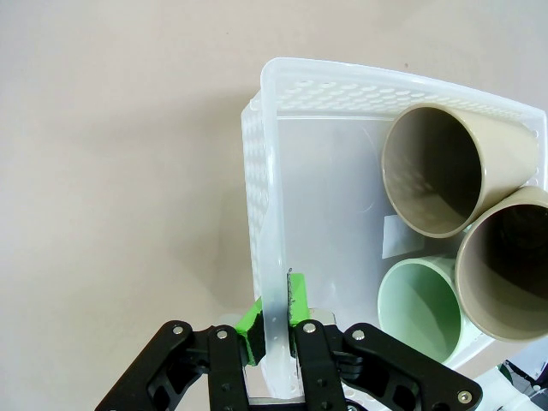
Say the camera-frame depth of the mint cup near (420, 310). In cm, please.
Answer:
approximately 22.7 centimeters
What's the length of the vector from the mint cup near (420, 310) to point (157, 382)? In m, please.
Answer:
approximately 0.214 meters
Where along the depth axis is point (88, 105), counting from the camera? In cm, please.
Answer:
approximately 19.8 centimeters
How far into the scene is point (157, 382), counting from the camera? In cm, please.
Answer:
approximately 8.5 centimeters
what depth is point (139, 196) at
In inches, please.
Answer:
approximately 8.7 inches
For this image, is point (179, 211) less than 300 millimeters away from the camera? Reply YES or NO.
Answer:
YES
